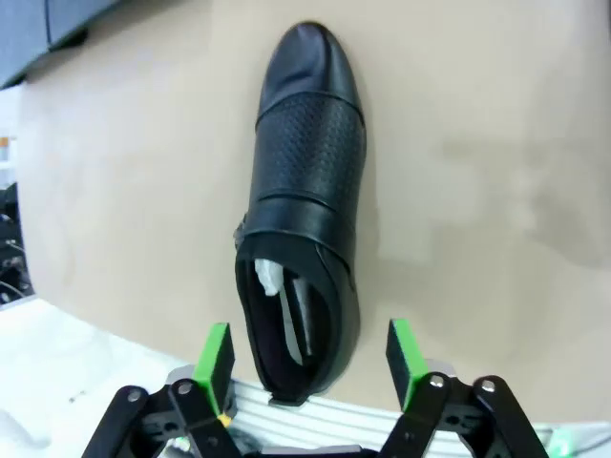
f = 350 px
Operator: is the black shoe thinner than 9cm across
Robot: yes
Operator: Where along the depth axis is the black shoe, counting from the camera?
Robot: ~20.3cm
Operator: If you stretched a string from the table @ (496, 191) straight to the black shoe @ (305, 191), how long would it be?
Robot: ~14.0cm
